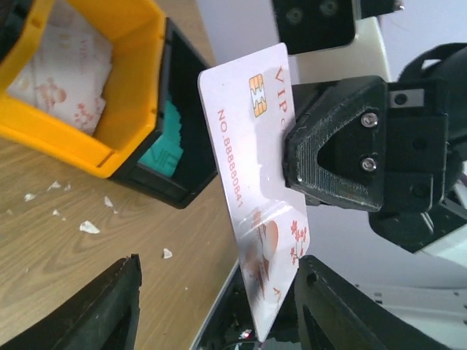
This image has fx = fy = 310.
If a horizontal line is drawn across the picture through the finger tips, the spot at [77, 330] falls below it.
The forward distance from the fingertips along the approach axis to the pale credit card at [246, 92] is 1.5 cm.
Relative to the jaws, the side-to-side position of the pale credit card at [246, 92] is 0.8 cm right.
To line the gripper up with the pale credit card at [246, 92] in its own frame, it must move 5.3 cm up.
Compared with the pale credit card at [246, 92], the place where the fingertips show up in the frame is lower.
